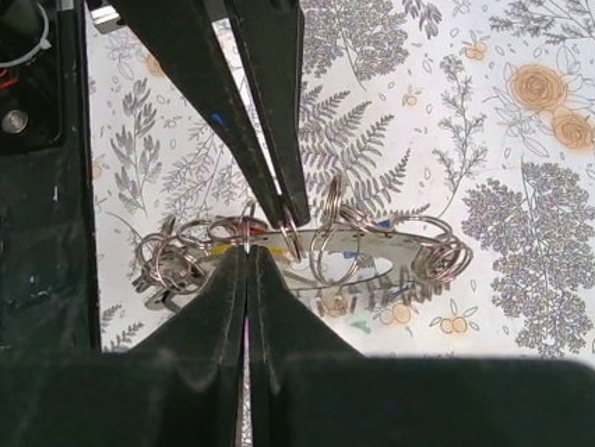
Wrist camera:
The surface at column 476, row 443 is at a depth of 1.3 in.
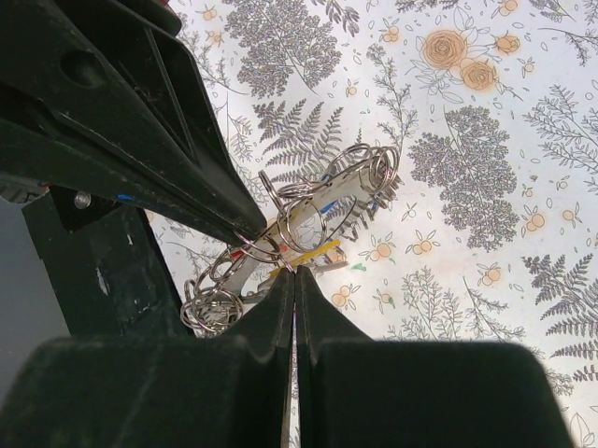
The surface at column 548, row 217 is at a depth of 12.2 in.
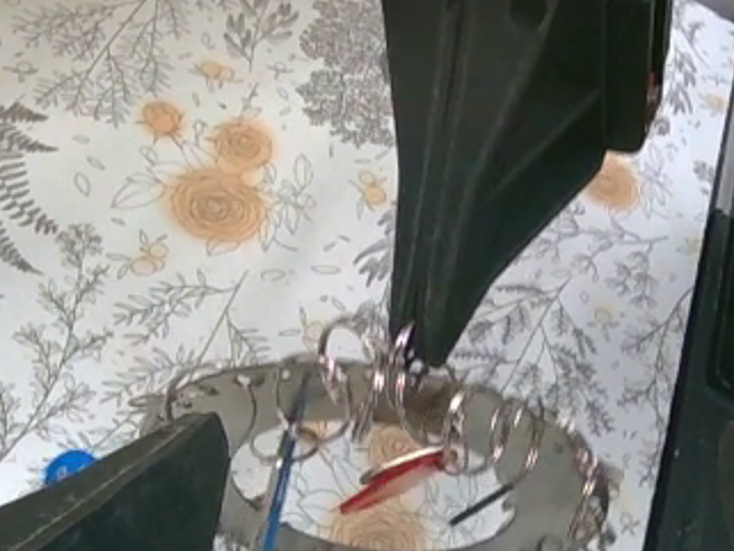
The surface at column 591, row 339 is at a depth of 17.0 in.
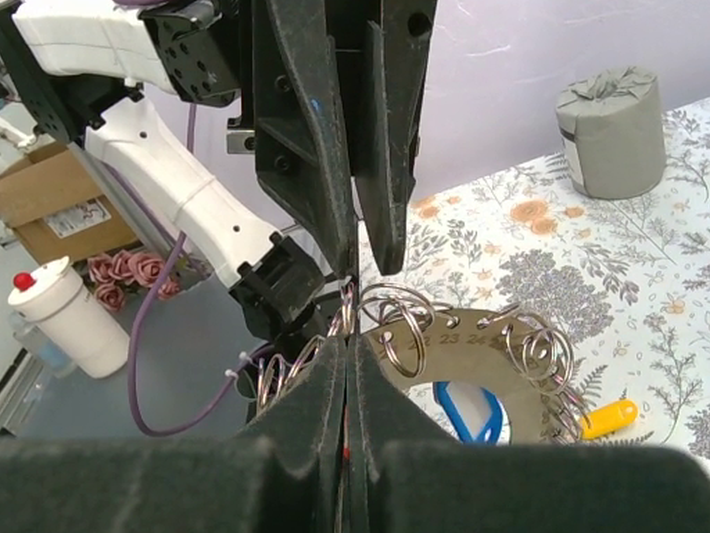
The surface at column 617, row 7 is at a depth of 27.8 in.
